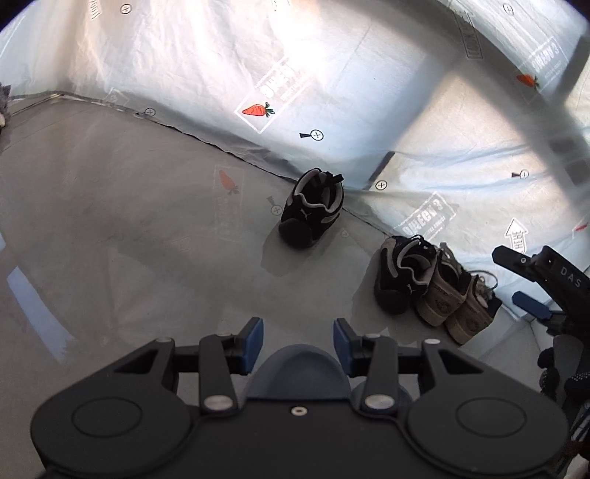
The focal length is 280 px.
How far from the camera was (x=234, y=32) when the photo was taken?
41.7cm

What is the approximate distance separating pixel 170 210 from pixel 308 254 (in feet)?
0.722

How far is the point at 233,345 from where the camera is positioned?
0.098 meters

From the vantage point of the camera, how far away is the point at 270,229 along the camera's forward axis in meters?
0.432

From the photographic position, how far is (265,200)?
48.1cm

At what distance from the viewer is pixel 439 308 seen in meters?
0.422

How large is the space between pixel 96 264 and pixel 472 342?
0.664m

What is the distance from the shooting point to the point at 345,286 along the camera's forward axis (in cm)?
41.9

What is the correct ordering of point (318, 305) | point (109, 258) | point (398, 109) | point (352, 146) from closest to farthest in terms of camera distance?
point (109, 258) → point (318, 305) → point (398, 109) → point (352, 146)

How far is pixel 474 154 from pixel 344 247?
36.7 centimetres

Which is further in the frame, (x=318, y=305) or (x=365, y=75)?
(x=365, y=75)

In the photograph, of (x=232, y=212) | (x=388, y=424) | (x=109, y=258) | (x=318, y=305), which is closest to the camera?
(x=388, y=424)

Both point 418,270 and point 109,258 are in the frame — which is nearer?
point 109,258

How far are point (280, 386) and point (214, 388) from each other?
0.672 ft

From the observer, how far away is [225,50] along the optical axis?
1.460 feet

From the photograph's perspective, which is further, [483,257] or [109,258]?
[483,257]

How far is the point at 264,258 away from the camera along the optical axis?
381 mm

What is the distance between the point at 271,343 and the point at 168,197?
26.1 centimetres

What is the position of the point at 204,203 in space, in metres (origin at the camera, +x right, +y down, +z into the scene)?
(-0.147, -0.080, 0.401)

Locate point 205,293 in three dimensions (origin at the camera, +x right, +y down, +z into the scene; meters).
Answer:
(-0.108, 0.043, 0.298)

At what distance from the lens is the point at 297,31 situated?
1.320 feet

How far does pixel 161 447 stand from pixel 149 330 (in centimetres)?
23.0

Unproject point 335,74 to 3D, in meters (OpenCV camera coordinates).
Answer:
(0.068, -0.353, 0.452)
